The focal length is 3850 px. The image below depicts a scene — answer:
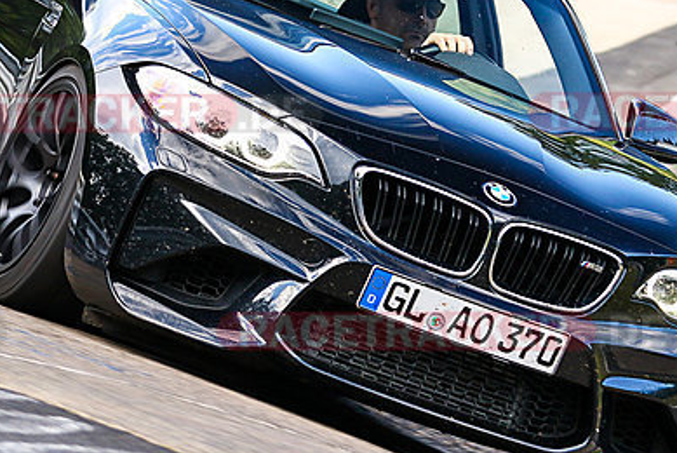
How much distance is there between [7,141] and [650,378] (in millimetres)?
2203

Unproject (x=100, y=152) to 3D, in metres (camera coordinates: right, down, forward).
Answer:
(-0.64, -0.20, 10.31)

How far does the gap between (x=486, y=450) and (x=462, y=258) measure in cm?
276

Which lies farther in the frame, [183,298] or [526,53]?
[526,53]

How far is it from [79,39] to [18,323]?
3.12ft

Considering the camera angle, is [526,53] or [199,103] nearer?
[199,103]

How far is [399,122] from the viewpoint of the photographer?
10433mm

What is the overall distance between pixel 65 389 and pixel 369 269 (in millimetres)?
1014

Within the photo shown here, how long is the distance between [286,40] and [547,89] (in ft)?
7.61

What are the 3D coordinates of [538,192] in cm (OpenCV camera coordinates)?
(54, -9, 1034)

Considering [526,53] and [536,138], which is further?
[526,53]

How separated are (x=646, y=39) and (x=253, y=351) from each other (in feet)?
61.6

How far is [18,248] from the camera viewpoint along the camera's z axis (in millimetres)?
10999

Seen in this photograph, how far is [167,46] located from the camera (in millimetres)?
10594

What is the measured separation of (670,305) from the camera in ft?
34.3

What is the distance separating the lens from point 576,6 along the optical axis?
29.8 metres

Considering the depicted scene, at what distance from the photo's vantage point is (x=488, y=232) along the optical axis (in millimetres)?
10003

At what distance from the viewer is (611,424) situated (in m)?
10.4

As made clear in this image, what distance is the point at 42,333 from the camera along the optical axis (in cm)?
1038

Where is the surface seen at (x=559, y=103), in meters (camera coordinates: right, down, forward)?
(0.75, -0.42, 13.07)

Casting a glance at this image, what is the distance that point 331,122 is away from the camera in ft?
33.3
